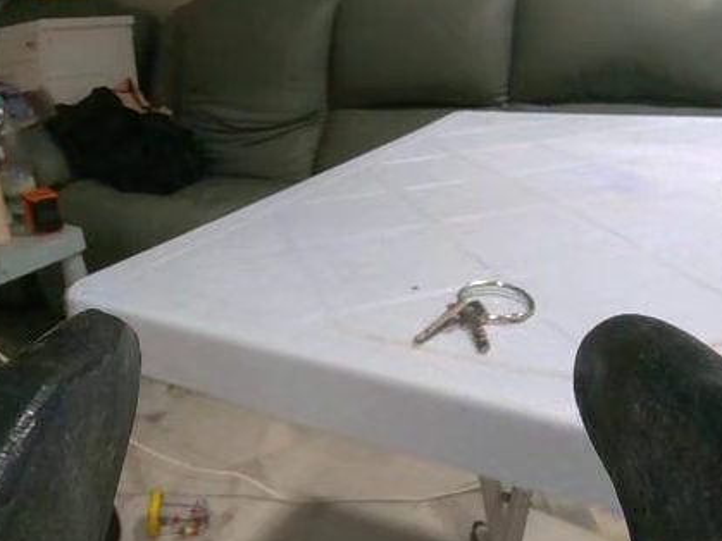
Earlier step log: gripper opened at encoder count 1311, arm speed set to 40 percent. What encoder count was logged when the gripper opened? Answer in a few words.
Encoder count 1311
how far past pixel x=502, y=266 is pixel x=588, y=150, depth-wise
Reply in plain English.
The camera's distance to pixel x=588, y=150 is greater than its distance to pixel x=502, y=266 by 32.4 centimetres.
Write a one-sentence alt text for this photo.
A small bunch of keys on a ring lies on a white table between two dark gripper fingers, with a dark green-grey sofa behind.
Looking at this photo, what's the depth of pixel x=102, y=429? Reply in plain English.
Seen from the camera, pixel x=102, y=429 lies at a depth of 8.2 centimetres.
What's the length of the vector from pixel x=588, y=150 to the keys at x=476, y=309? Reply in plain English.
From pixel x=588, y=150 to the keys at x=476, y=309 it is 45.9 centimetres.
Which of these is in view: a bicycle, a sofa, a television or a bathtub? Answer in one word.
Sofa
The keys at x=476, y=309 and pixel x=659, y=262: which is further from the camera? Reply in plain English.
Of the keys at x=476, y=309 and pixel x=659, y=262, the camera is farther from pixel x=659, y=262.
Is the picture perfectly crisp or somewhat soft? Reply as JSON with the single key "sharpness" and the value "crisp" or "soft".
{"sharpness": "soft"}
